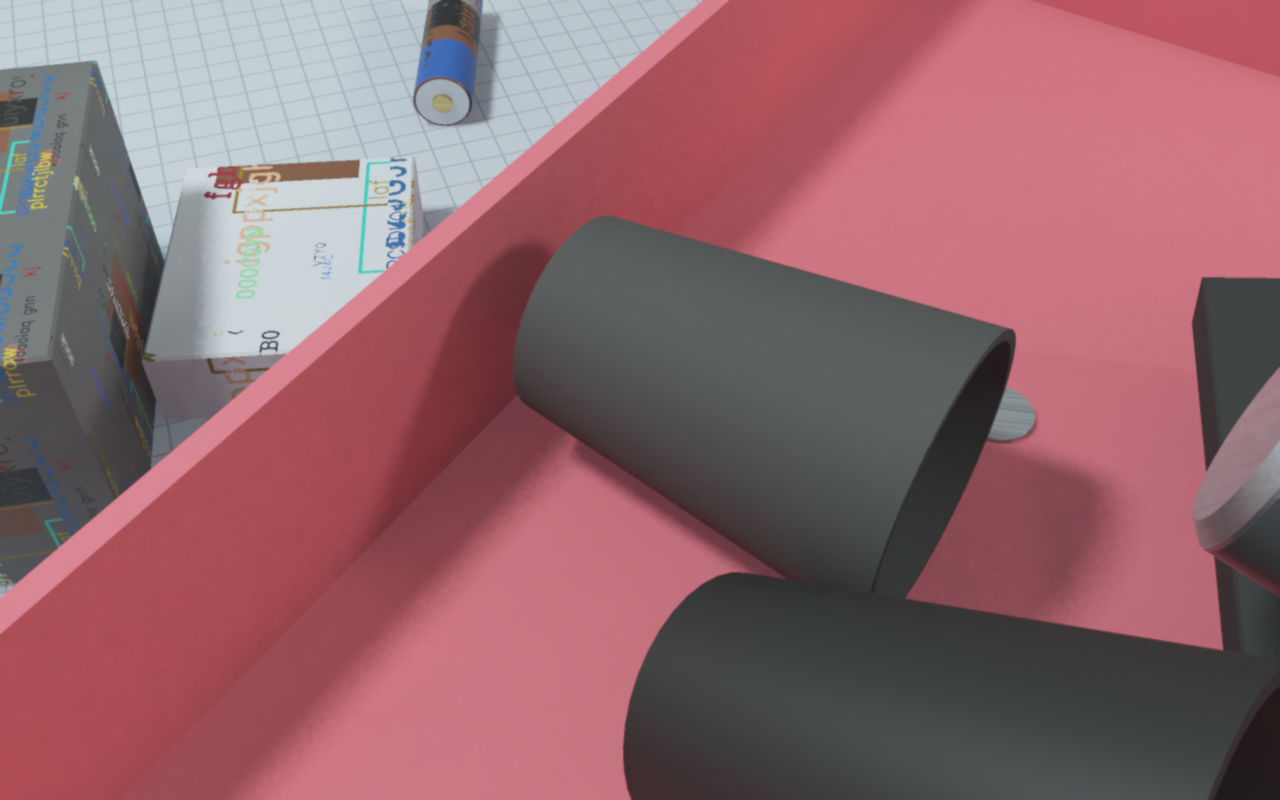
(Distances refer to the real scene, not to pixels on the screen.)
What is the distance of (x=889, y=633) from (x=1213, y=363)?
0.157m

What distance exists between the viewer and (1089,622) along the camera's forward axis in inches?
13.25

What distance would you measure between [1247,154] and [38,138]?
39.1 cm

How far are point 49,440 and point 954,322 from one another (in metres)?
0.211

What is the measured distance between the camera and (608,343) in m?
0.318

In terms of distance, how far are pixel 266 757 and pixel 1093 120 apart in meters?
0.356

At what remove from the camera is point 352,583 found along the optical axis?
1.127 ft

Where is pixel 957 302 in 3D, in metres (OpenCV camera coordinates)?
(0.099, -0.030, 0.417)

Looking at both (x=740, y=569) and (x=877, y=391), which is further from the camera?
(x=740, y=569)

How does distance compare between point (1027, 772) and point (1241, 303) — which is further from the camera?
point (1241, 303)

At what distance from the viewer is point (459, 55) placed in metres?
0.481

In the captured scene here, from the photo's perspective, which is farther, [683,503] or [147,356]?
[147,356]

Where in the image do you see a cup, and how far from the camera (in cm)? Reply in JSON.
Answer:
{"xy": [766, 397], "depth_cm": 29.7}

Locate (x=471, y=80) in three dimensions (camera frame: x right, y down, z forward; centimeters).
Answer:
(-6.1, -11.5, 48.0)

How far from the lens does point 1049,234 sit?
0.440 m

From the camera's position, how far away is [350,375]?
1.023 feet

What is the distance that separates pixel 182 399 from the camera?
0.379 metres

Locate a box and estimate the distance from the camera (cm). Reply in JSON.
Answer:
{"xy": [268, 268], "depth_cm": 39.3}

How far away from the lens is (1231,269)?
1.405ft
